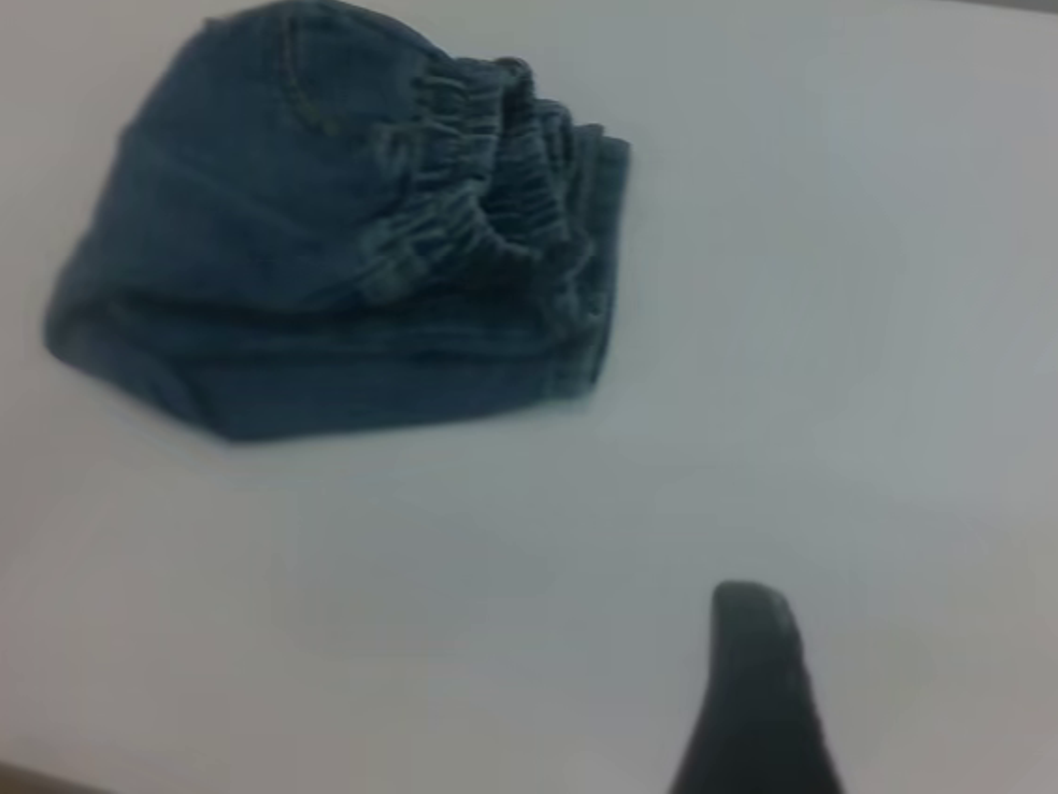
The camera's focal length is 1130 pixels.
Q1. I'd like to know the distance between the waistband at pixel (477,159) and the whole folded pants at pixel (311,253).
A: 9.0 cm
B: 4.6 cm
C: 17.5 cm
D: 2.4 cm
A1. A

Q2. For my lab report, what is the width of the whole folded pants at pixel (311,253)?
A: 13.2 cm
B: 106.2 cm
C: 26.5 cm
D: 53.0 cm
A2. C

